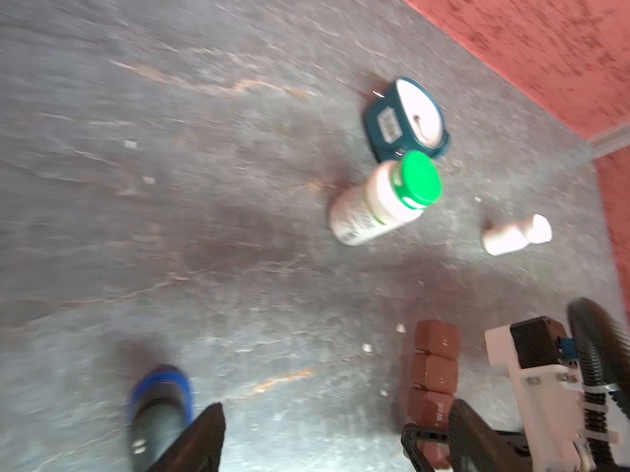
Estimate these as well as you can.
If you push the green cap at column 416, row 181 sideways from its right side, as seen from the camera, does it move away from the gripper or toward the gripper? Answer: Toward the gripper.
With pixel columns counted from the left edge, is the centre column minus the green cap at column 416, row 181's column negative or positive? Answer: Negative.
